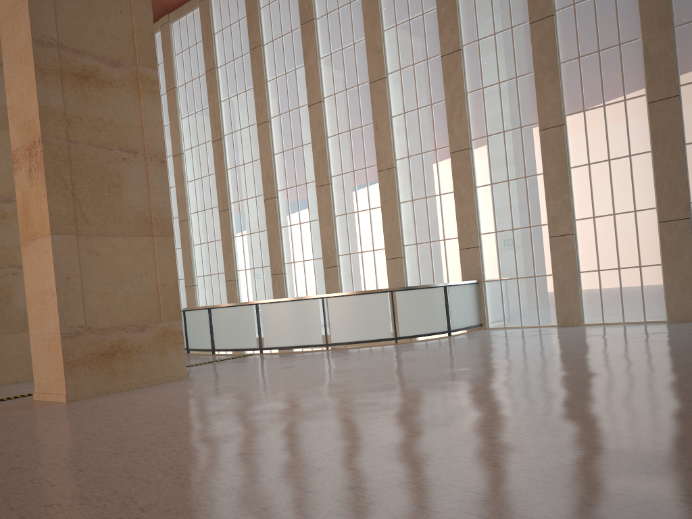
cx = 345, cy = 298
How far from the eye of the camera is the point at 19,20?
12.8 metres

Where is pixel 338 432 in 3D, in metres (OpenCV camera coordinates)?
(-0.09, 1.66, 7.42)

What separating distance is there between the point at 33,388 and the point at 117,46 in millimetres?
8948

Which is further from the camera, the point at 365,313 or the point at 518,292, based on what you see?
the point at 518,292

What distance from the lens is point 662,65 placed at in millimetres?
17192

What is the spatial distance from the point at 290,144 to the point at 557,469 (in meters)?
23.6

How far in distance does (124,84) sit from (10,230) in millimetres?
7063

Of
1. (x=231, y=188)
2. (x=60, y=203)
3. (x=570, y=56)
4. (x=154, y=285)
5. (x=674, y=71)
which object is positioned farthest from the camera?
(x=231, y=188)

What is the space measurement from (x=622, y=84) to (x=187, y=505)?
1805cm

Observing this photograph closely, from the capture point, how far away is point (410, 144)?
74.9 ft

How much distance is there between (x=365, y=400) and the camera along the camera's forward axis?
945 centimetres

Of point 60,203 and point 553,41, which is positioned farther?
point 553,41

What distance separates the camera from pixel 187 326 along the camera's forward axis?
22860 mm

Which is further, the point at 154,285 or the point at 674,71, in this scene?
the point at 674,71

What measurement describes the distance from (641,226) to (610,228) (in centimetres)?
88

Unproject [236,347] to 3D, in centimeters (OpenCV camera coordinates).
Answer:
(-374, 165, 2039)

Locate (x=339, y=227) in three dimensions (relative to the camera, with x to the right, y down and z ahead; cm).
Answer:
(-27, -302, 2530)

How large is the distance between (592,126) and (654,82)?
6.66 ft

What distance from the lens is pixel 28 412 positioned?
11.6 m

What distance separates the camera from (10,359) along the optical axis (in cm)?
1786

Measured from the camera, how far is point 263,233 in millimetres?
28241

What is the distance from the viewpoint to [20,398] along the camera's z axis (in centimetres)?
1396

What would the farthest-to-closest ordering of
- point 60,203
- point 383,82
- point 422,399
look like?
point 383,82 > point 60,203 > point 422,399
